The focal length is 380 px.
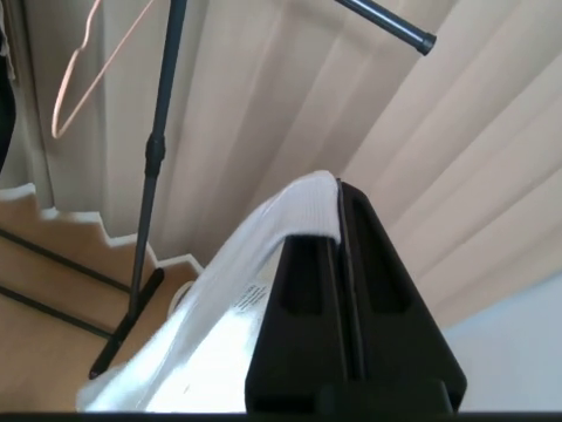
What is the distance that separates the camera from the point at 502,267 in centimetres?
94.0

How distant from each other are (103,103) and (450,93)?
0.810 m

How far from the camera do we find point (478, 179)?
31.20 inches

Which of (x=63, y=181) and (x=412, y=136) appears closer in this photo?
(x=412, y=136)

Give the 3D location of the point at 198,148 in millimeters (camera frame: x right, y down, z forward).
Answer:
(-213, -164, 1002)

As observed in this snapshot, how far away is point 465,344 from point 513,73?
815 mm

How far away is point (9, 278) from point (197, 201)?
24.62 inches

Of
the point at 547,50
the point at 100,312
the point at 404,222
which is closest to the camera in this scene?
the point at 547,50

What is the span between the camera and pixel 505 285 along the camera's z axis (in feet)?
3.206

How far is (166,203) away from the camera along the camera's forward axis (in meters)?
1.199

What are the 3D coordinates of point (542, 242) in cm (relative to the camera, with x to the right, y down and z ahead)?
(61.8, 7.3, 84.9)

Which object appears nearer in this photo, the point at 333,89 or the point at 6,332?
the point at 333,89

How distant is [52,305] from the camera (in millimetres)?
1189

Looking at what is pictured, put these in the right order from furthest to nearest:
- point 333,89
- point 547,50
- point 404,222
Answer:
point 404,222 > point 333,89 > point 547,50

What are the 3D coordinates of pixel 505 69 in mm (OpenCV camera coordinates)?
(388, -244, 626)

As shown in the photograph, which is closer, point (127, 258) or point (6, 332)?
point (6, 332)

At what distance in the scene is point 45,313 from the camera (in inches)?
46.03

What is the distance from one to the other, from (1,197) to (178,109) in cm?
84.0

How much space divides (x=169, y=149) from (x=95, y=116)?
20.8 centimetres

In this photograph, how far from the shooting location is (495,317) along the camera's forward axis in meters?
1.034

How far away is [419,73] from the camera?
2.235 feet

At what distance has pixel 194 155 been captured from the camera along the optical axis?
1022 mm

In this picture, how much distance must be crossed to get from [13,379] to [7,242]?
1.448 ft
